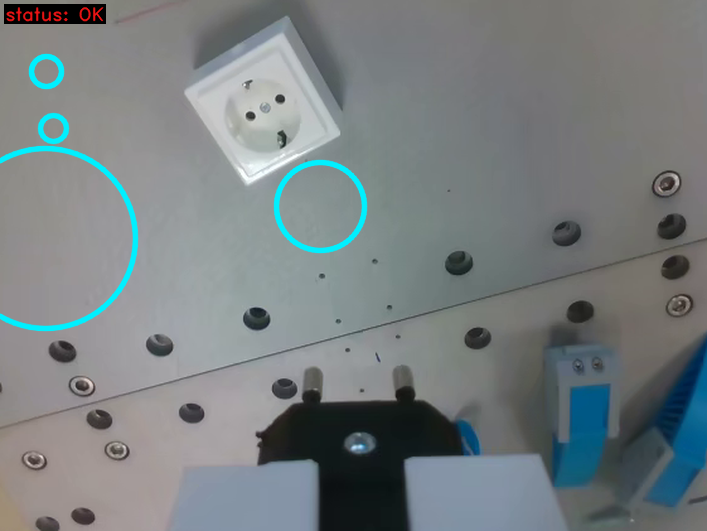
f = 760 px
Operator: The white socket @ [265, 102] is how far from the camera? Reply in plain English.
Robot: Roughly 413 millimetres.
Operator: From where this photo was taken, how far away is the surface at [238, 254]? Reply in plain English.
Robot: Maybe 489 millimetres.
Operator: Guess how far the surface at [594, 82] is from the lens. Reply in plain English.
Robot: About 451 millimetres.
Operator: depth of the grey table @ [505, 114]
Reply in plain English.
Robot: It's about 456 millimetres away.
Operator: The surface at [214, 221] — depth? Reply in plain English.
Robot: Roughly 478 millimetres.
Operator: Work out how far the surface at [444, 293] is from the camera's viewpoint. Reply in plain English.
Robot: Depth: 508 millimetres.
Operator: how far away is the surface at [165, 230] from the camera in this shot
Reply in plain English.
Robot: Depth: 480 millimetres.
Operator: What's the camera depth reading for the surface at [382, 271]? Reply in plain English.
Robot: 499 millimetres from the camera.
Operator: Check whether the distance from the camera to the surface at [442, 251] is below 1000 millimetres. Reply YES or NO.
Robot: YES
